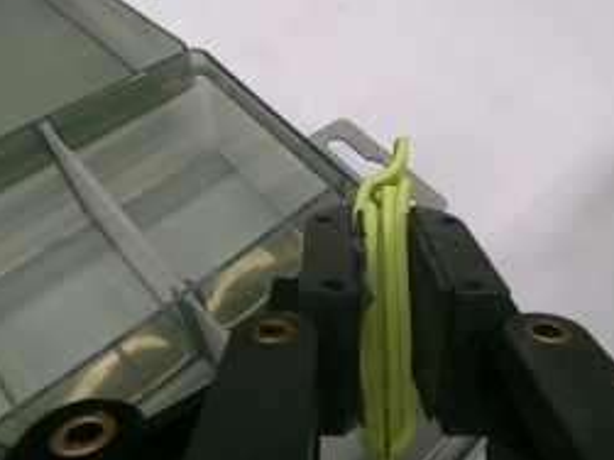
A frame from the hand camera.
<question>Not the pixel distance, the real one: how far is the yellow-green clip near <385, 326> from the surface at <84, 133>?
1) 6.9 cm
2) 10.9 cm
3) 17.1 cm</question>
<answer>2) 10.9 cm</answer>
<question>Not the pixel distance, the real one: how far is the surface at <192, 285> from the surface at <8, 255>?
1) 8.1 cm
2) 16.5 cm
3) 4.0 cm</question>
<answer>1) 8.1 cm</answer>
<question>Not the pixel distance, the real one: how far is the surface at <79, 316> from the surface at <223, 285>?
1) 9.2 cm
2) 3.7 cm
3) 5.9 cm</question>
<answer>3) 5.9 cm</answer>
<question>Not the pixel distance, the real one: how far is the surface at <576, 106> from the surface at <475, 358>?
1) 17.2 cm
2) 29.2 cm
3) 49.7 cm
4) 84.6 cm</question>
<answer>1) 17.2 cm</answer>
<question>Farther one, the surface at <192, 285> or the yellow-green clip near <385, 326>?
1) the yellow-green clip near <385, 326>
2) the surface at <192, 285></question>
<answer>2) the surface at <192, 285></answer>
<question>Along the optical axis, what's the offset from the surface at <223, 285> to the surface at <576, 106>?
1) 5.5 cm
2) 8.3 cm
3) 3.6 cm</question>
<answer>2) 8.3 cm</answer>
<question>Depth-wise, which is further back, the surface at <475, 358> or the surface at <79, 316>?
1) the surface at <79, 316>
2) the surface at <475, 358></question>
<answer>1) the surface at <79, 316></answer>
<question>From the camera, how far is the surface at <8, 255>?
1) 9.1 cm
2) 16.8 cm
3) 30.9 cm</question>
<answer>2) 16.8 cm</answer>
